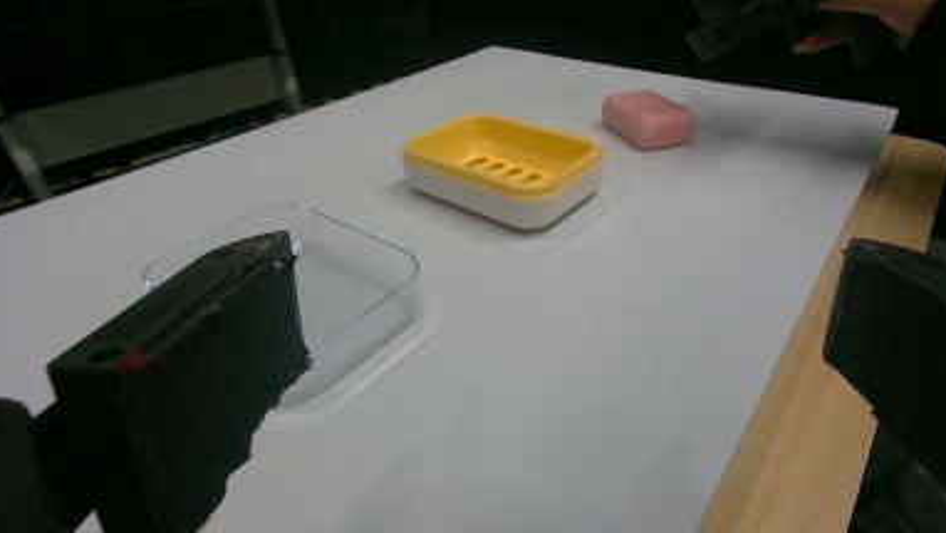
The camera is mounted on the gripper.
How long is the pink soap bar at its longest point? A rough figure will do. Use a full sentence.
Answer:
In real life, the pink soap bar is about 8 centimetres long.
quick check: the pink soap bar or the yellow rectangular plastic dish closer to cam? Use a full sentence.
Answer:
Between the pink soap bar and the yellow rectangular plastic dish, the one that comes first in depth is the yellow rectangular plastic dish.
